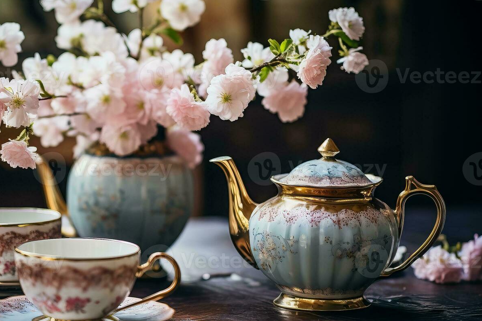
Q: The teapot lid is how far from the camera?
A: Approximately 936 mm
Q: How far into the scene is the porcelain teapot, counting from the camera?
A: Approximately 911 mm
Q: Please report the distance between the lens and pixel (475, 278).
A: Approximately 1082 mm
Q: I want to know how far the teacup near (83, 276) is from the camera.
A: Approximately 841 mm
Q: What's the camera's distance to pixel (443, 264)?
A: Approximately 1075 mm
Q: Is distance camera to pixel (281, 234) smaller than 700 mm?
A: No
